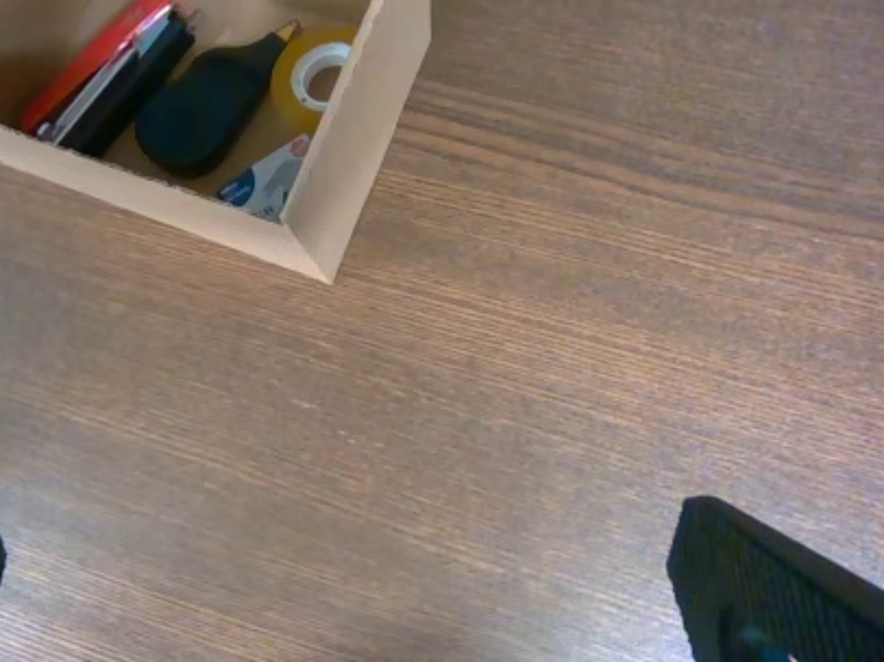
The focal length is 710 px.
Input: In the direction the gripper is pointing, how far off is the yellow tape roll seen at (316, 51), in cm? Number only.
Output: 28.1
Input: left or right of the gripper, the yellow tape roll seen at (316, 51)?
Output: left
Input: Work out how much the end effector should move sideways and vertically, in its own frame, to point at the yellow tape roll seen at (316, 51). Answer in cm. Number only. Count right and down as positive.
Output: [-1.2, -2.5]
